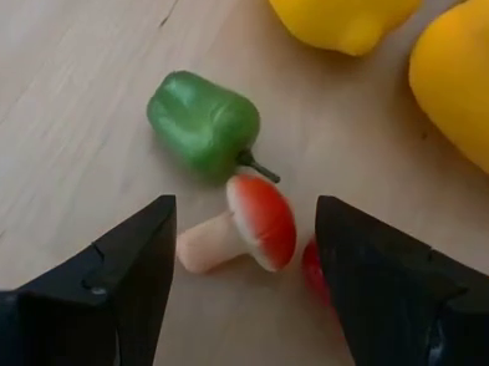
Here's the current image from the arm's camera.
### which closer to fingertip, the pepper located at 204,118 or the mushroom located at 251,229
The mushroom

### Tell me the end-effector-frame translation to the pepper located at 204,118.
8 mm left, 22 mm up, 20 mm forward

